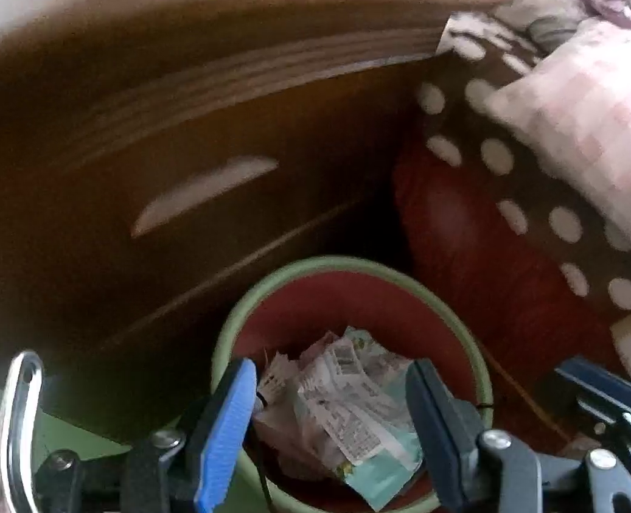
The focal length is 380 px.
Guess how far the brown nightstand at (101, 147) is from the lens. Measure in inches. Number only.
5.3
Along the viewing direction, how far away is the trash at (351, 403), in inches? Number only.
12.6
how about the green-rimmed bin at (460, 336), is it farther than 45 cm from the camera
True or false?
False.
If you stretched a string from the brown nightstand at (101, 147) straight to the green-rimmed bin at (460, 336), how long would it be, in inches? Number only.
13.2
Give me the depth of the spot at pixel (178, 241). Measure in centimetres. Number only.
22.3
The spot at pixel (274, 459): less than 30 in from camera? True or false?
True.
